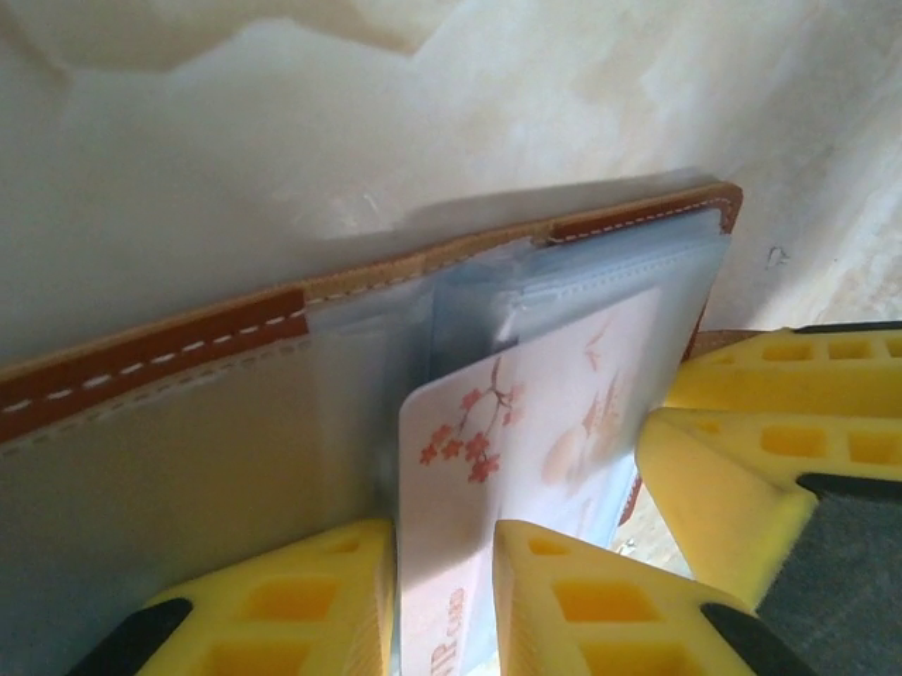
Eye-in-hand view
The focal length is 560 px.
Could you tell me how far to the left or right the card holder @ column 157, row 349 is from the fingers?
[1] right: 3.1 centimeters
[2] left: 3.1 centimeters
2
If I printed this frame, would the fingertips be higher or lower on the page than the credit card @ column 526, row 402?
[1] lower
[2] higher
1
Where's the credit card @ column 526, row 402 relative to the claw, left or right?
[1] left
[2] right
2
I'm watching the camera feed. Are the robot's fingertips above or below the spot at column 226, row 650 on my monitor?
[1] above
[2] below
1
